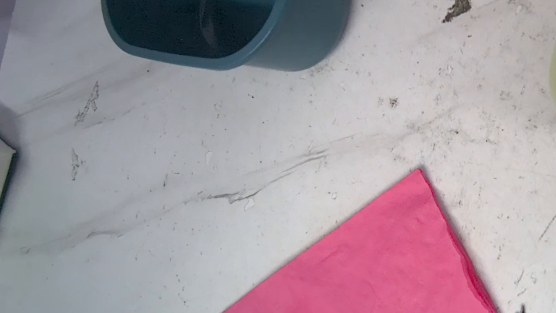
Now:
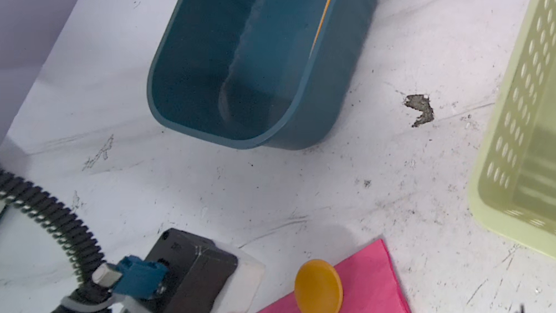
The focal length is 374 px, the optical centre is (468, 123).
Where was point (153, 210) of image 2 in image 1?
[154, 160]
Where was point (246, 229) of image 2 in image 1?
[258, 172]
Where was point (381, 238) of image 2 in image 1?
[419, 168]
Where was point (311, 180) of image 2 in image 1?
[325, 106]
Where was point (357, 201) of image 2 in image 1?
[384, 126]
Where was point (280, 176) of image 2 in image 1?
[287, 106]
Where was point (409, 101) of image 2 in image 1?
out of view
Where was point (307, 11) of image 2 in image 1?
out of view
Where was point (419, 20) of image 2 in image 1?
out of view
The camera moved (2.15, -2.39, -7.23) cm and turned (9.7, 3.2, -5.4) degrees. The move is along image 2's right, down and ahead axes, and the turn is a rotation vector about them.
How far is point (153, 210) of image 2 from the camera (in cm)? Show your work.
Same point in image 1: (154, 160)
Lens distortion: small, but non-square pixels can throw off triangulation
Depth by eye: about 36.5 cm
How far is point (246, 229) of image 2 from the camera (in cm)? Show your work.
Same point in image 1: (258, 172)
Lens distortion: small, but non-square pixels can throw off triangulation
Depth by eye: about 33.1 cm
